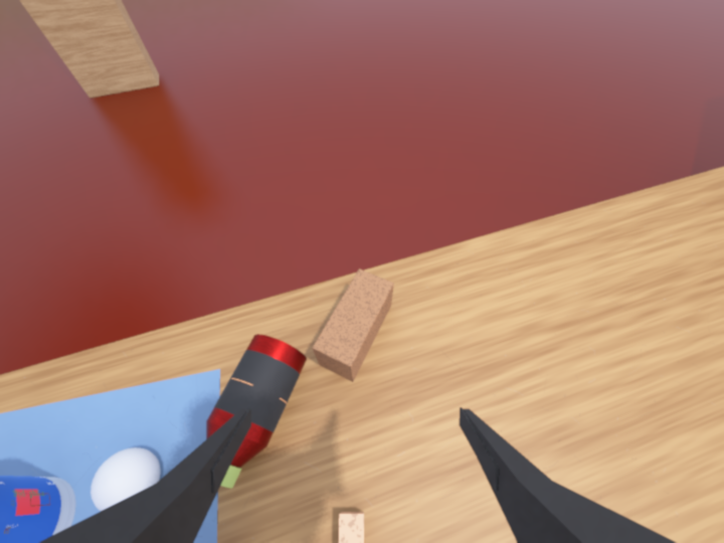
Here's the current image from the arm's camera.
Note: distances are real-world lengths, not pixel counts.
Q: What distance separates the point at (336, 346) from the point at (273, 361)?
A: 5.2cm
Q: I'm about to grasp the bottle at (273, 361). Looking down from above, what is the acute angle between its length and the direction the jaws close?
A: 70°
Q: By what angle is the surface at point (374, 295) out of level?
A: 0°
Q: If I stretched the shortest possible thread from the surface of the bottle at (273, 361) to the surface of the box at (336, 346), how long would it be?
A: 0.8cm
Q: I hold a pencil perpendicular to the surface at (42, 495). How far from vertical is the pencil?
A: 90°
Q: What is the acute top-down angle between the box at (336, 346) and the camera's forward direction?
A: 28°
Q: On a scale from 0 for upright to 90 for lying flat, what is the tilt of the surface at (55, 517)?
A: 1°
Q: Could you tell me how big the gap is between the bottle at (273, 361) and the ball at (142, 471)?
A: 3.2cm
